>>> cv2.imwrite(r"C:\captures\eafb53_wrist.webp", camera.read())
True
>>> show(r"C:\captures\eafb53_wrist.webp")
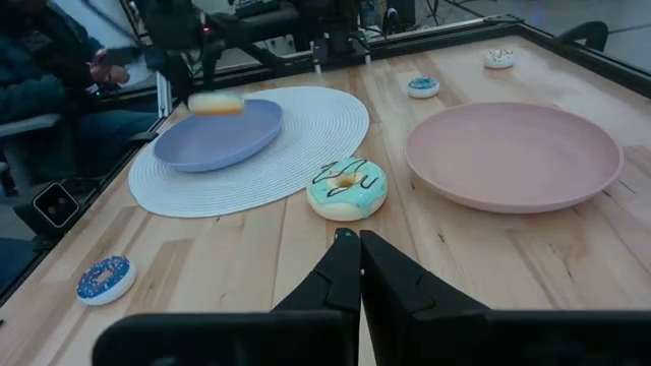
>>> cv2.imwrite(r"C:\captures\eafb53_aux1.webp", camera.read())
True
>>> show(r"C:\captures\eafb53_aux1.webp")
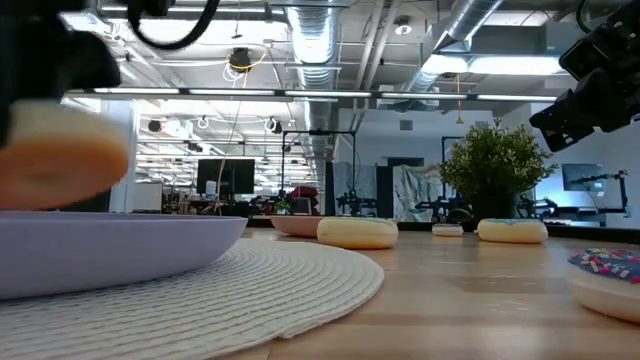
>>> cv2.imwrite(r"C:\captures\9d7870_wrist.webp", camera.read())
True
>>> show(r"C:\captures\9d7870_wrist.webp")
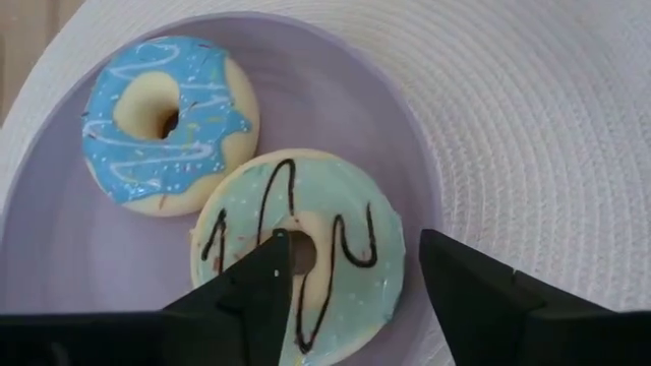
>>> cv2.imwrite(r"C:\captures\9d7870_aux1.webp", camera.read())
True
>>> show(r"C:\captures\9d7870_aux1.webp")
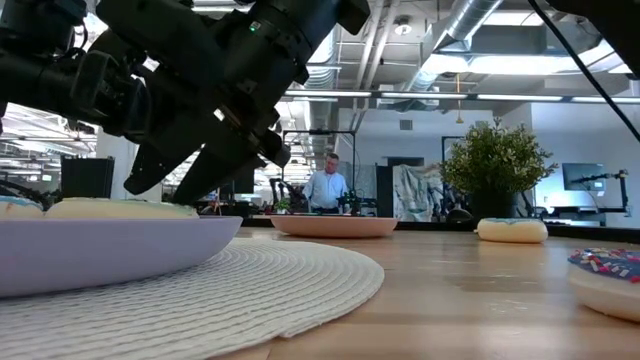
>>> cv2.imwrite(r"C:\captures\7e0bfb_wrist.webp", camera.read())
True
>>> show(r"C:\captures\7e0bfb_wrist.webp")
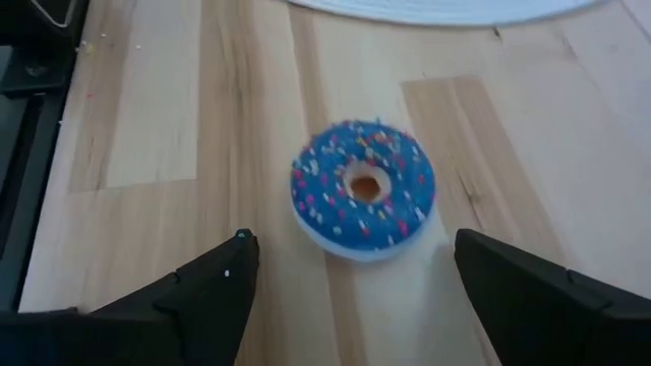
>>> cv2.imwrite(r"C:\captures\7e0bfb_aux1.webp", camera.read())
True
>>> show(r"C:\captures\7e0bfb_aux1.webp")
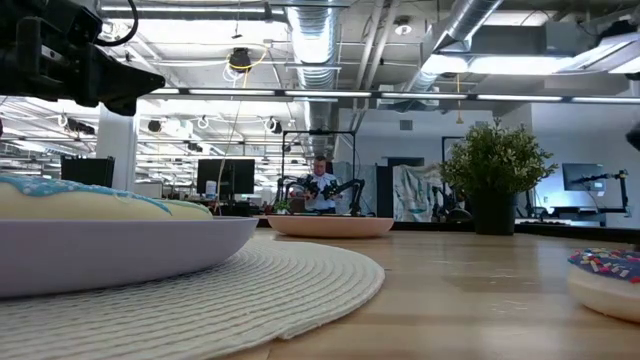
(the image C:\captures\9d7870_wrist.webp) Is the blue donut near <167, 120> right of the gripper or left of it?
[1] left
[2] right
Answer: 1
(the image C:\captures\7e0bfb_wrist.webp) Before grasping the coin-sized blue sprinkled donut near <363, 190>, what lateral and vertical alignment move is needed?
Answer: 0.1 centimeters to the right / 1.8 centimeters up.
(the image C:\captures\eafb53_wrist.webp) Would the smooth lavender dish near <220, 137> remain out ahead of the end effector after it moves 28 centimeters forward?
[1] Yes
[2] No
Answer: 1
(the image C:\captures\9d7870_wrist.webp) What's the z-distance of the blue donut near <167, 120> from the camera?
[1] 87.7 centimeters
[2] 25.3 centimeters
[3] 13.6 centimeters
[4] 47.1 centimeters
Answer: 3
